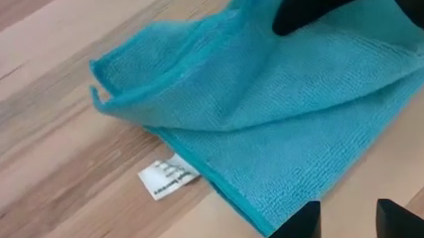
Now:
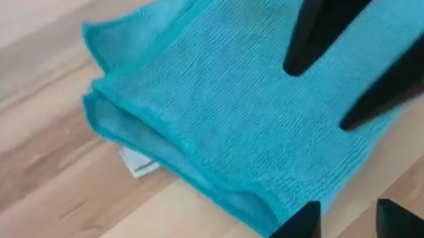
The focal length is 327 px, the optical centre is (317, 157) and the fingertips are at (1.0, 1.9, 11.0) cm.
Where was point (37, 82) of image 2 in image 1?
[59, 117]
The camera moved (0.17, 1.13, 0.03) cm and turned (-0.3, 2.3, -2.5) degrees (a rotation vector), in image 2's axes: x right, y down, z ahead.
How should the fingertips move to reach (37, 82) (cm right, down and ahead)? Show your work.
In image 1: (59, 117)
Lens distortion: small
With the camera's turn undone = (59, 117) rotated by (0.3, -2.3, 2.5) degrees = (39, 102)
Shift in y = 102 - 82 = 20 px
Pixels from centre = 102 - 157 = -55 px
Depth = (focal length * move down - pixels from centre * move ahead) / shift = (327 * 1.13 - (-55) * 0.03) / 20 = (369.51 - (-1.65)) / 20 = 371.16 / 20 = 18.6 cm
Right of the camera ≈ -16.1 cm
Down from the camera ≈ -4.3 cm
From the fingertips = (right, down, depth) - fingertips = (-16.1, -4.3, 18.6) - (1.0, 1.9, 11.0) = (-17.1, -6.2, 7.6) cm
Between the fingers? no
